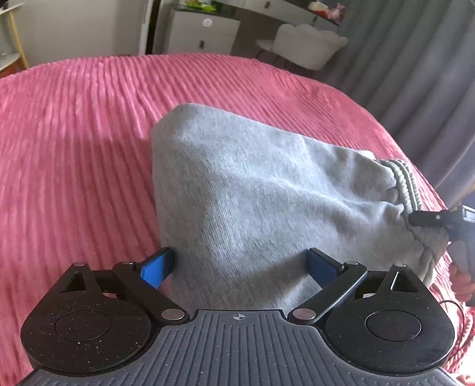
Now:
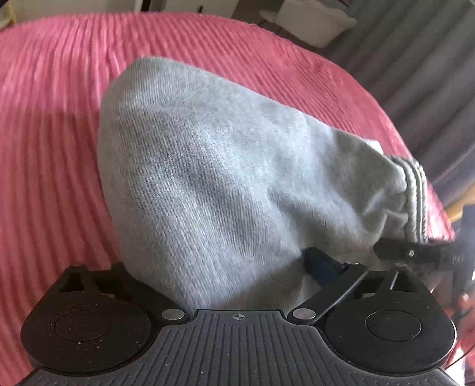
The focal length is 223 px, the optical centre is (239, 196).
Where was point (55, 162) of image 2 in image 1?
[112, 182]
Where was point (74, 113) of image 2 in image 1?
[120, 144]
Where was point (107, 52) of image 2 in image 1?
[137, 93]
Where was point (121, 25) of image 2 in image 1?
[141, 68]
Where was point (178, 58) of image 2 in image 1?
[198, 98]
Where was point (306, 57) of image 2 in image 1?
[303, 84]
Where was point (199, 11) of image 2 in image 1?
[201, 46]
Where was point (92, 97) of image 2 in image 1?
[134, 132]
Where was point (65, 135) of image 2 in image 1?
[117, 161]
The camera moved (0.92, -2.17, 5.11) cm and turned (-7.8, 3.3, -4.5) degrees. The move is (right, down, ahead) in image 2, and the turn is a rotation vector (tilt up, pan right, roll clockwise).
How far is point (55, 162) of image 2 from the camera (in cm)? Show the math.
Match in image 1: (112, 182)
Lens distortion: too large to triangulate
Depth by eye ≈ 11.9 cm
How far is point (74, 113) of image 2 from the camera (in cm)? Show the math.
Match in image 1: (120, 144)
Lens distortion: too large to triangulate
Depth by eye ≈ 14.0 cm
